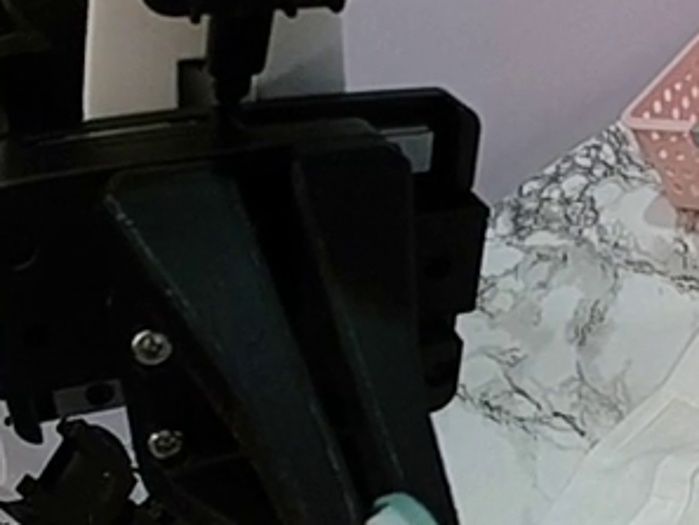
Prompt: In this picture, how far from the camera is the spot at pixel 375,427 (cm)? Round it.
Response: I'd estimate 10 cm.

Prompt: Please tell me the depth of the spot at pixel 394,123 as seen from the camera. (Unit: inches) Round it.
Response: Roughly 6 in.

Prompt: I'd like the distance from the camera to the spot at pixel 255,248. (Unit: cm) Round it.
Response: The camera is 12 cm from the spot at pixel 255,248.

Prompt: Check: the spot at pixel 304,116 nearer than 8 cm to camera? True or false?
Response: False.

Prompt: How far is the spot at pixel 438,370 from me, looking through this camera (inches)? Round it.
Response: 7 in.

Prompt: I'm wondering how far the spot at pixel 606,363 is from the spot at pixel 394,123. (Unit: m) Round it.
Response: It comes to 0.35 m.

